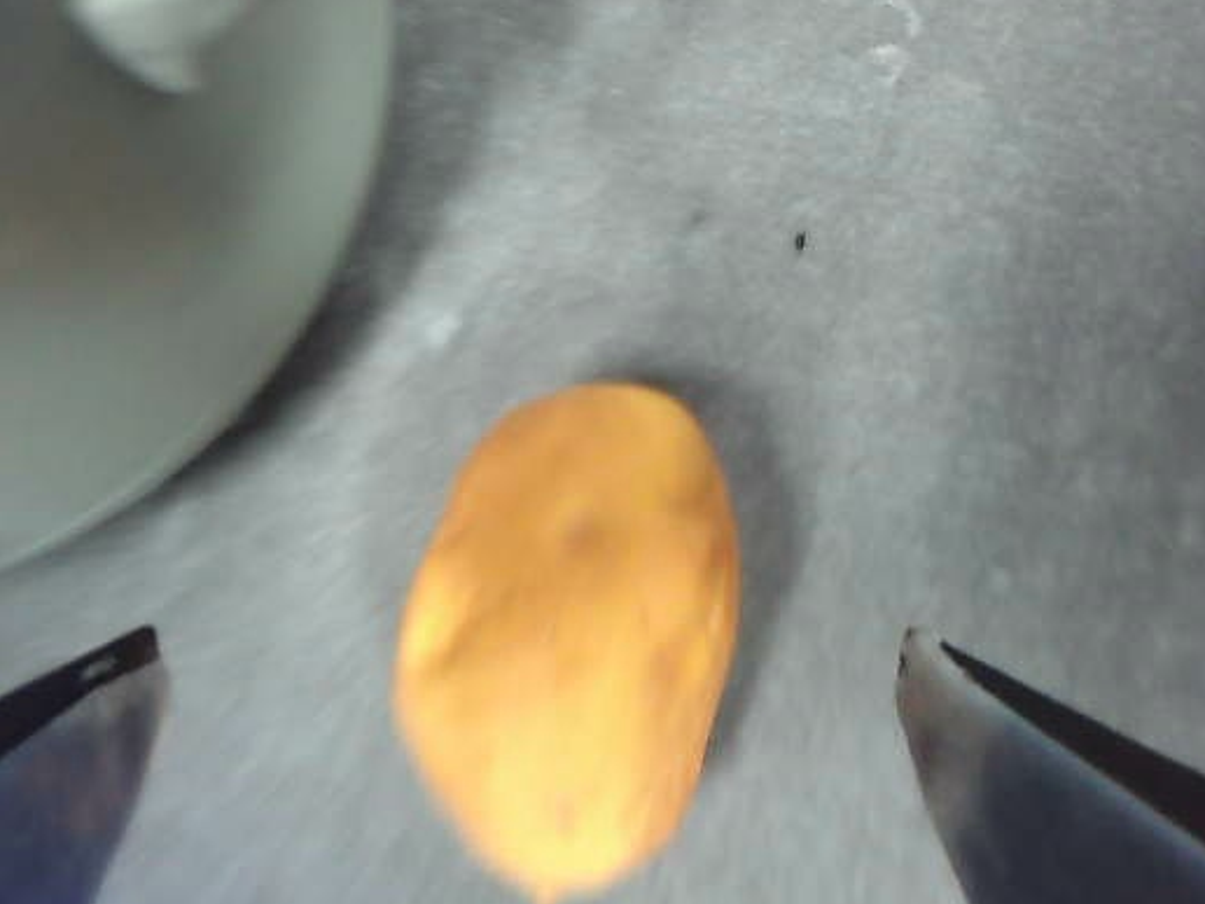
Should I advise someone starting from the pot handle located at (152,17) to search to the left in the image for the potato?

no

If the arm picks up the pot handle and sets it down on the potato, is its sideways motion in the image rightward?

yes

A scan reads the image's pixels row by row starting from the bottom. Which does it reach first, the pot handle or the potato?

the potato

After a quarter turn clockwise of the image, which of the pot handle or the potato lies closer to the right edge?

the pot handle

